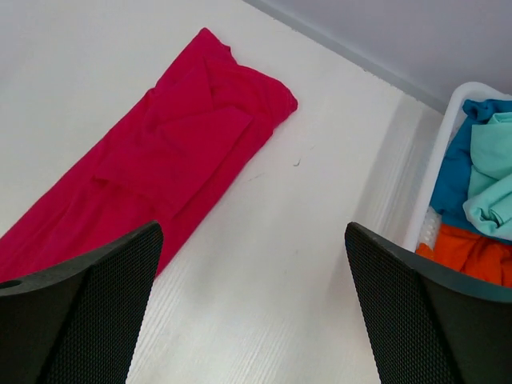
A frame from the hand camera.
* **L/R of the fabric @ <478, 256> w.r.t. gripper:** right
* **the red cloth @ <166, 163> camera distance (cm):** 38.0
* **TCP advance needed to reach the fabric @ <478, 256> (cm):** 11.5
